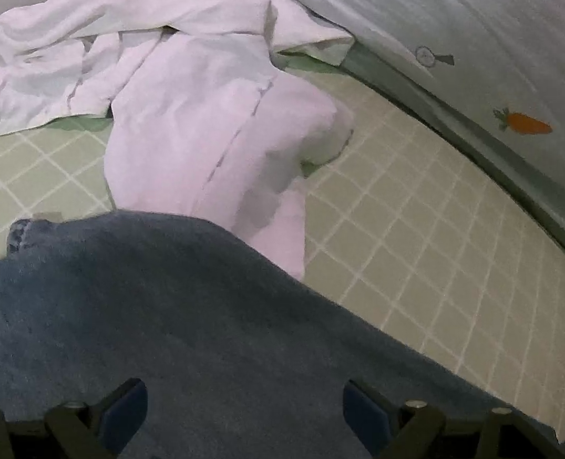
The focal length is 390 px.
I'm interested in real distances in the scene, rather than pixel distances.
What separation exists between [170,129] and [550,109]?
0.423 meters

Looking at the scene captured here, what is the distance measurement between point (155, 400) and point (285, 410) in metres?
0.078

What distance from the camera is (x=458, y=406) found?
10.04 inches

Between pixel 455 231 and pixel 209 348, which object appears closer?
pixel 209 348

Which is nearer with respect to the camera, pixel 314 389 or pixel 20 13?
pixel 314 389

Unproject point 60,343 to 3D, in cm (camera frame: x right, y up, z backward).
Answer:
(-12.4, -6.1, -18.8)

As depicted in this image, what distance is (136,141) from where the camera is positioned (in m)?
0.300

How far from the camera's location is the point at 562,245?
453 mm

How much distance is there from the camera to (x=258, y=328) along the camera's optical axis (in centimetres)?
24.5

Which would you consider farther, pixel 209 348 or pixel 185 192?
pixel 185 192

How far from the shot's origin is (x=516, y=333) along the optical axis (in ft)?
1.066

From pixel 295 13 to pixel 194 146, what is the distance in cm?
25.5

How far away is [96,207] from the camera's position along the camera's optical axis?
272mm

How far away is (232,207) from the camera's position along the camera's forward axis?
0.302 m

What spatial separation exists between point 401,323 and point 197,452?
18.0 centimetres

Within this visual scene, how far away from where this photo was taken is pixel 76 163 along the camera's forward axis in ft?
0.947

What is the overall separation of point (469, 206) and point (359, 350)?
249mm

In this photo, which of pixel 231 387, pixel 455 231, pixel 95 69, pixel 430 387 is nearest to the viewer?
pixel 231 387

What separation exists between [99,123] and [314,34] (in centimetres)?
27.8

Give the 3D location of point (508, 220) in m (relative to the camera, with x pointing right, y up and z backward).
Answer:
(0.279, 0.021, -0.429)

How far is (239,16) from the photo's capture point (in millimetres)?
369

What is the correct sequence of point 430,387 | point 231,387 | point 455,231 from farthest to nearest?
point 455,231 > point 430,387 > point 231,387

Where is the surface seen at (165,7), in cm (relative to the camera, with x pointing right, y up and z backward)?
(-10.7, 22.5, -33.3)
